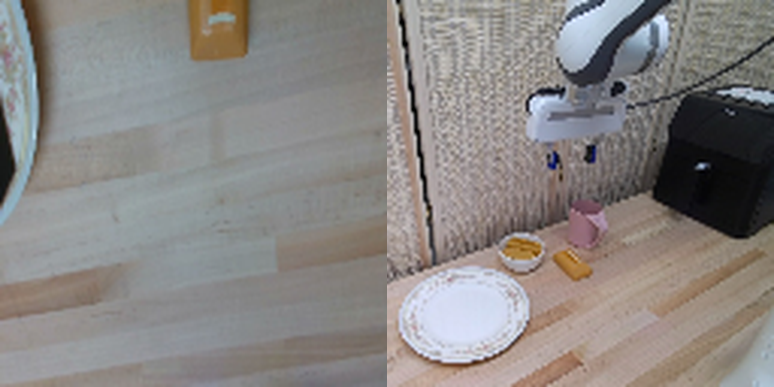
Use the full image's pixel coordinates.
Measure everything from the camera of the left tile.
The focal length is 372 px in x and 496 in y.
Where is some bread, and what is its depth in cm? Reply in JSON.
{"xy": [218, 28], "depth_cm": 29.4}
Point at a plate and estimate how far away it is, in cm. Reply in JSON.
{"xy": [13, 122], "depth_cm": 33.2}
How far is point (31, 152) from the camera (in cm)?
34.0
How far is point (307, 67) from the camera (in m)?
0.327
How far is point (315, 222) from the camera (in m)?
0.382
